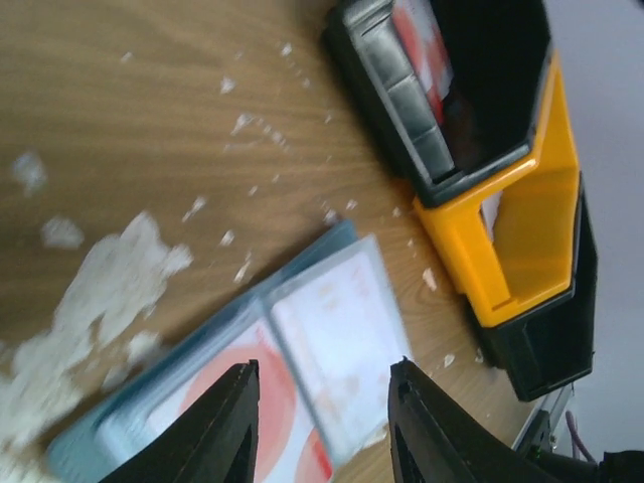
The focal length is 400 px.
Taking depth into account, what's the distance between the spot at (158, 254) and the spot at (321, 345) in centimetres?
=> About 7.9 cm
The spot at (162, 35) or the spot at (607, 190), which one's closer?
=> The spot at (162, 35)
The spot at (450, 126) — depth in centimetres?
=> About 27.5 cm
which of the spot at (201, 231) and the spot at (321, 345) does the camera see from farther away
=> The spot at (321, 345)
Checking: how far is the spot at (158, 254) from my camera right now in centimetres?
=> About 13.7 cm
